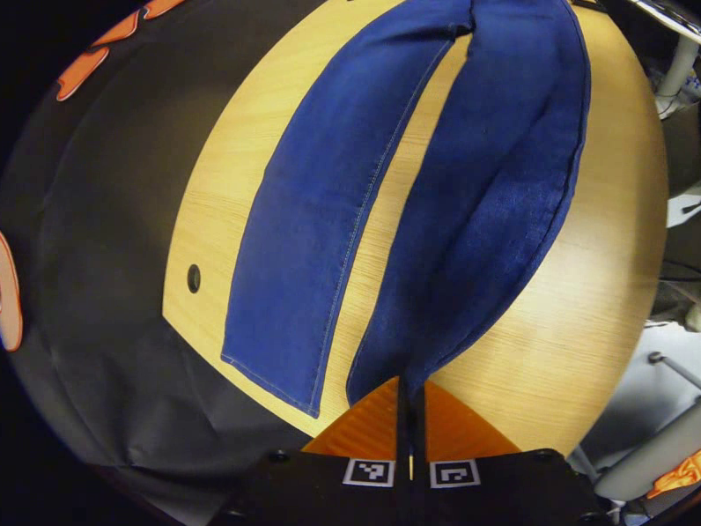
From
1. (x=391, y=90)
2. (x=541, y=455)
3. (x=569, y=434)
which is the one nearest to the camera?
(x=541, y=455)

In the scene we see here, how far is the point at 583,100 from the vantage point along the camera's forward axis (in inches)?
3.98

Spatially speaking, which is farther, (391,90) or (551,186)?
(391,90)

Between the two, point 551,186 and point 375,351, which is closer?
point 551,186

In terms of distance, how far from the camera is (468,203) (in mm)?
143

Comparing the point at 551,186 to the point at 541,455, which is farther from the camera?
the point at 551,186

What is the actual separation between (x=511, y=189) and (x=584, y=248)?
5.5 cm

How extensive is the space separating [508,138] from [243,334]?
27.4 centimetres

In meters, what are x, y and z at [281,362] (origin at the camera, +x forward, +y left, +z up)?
(0.217, 0.061, -0.092)

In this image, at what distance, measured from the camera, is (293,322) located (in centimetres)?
21.1

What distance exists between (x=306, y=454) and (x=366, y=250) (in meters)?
0.139

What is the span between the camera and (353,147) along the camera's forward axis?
0.195 metres

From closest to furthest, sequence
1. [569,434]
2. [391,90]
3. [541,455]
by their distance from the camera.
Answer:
[541,455] → [569,434] → [391,90]

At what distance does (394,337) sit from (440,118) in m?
0.164

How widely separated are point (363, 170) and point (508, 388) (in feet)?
0.609

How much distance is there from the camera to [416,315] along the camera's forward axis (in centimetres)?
15.4

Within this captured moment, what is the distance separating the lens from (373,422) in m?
0.093

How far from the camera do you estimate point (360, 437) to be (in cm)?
8.3

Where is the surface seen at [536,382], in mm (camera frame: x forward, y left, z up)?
(117, -99, -77)

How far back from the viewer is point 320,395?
0.194m

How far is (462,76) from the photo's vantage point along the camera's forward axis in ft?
0.490

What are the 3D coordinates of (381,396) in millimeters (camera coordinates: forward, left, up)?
(115, -12, -69)

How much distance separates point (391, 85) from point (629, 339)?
259mm
